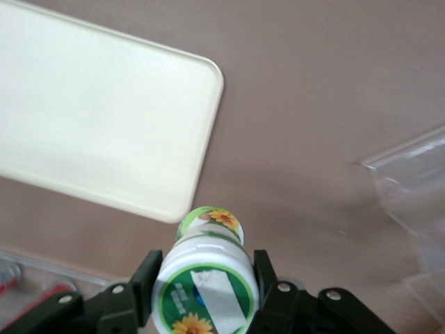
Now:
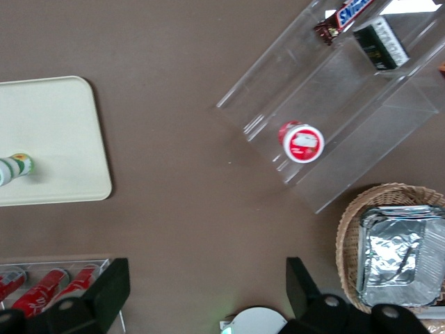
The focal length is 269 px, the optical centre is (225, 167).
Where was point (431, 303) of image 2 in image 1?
out of view
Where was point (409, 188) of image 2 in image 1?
out of view
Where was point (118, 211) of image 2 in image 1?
hidden
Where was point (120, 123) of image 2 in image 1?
[235, 138]
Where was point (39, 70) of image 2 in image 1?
[162, 33]
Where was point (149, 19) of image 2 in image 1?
[334, 32]
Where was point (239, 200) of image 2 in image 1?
[331, 276]
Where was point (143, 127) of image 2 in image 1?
[261, 154]
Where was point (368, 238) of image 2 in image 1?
out of view
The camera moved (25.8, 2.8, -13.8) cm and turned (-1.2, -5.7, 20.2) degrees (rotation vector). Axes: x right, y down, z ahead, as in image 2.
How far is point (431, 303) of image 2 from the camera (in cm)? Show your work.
Match in image 1: out of view, so can't triangulate
Estimated depth ~ 55.5 cm
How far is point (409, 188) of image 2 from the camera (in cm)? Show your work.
Match in image 1: out of view, so can't triangulate
Estimated depth ~ 53.3 cm
